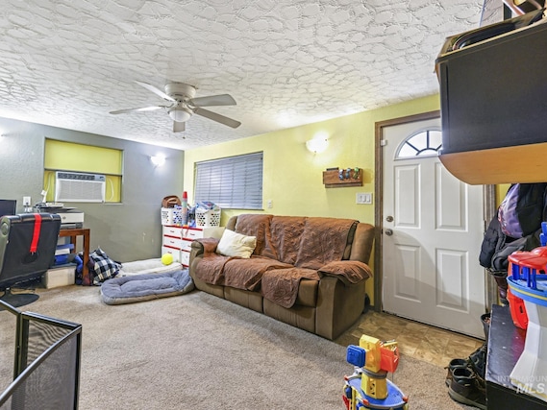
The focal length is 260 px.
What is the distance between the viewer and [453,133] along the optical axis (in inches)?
22.7

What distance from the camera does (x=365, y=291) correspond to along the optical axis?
2962 mm

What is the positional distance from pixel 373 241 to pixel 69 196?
4.36 m

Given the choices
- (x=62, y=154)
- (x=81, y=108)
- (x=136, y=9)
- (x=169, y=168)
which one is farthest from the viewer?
(x=169, y=168)

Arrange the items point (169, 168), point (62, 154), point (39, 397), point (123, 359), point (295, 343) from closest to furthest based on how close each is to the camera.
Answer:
point (39, 397) < point (123, 359) < point (295, 343) < point (62, 154) < point (169, 168)

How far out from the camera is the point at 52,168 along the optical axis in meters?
3.73

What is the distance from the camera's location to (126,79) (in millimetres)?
2336

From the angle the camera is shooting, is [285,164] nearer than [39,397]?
No

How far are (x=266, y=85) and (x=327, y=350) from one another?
2345 millimetres

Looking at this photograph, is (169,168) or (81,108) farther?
(169,168)

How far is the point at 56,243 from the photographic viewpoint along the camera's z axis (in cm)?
278

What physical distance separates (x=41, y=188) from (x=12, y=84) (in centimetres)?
170

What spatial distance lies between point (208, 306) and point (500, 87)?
2.86m

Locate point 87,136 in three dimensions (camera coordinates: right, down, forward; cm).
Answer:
(-298, -109, 400)

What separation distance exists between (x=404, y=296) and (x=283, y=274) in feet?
4.37

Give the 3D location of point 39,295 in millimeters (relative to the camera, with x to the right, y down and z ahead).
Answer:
(-2719, 1050, 2886)

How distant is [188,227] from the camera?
4352 mm

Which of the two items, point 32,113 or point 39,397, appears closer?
point 39,397

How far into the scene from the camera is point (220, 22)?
64.1 inches

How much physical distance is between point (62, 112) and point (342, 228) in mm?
3701

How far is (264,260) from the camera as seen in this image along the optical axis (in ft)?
9.72

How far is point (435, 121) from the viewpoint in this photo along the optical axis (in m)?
2.64

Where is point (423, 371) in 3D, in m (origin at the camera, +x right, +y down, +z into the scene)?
(1.02, 1.14, 1.84)
